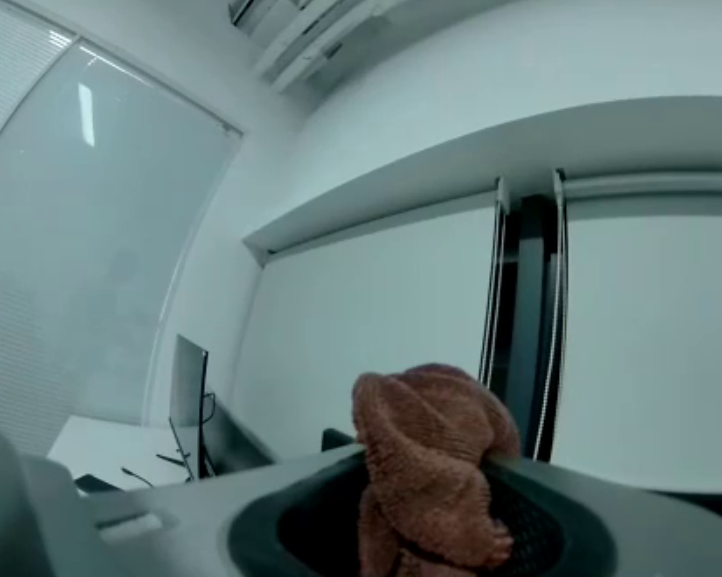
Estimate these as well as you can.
**Question:** which of the bunched cloth at x=429, y=472 and the spot at x=242, y=165 does the camera see from farther away
**Answer:** the spot at x=242, y=165

**Question:** Along the viewing direction, how far away is the spot at x=198, y=457? [millimeters] A rough figure will do.
**Answer:** approx. 556 millimeters

**Question:** Estimate how far from the lens the spot at x=624, y=327 is. [millimeters] A rough figure will do.
**Answer:** approx. 326 millimeters

**Question:** Estimate the distance from the camera to the spot at x=504, y=343. [millimeters] A rough figure will do.
**Answer:** approx. 523 millimeters

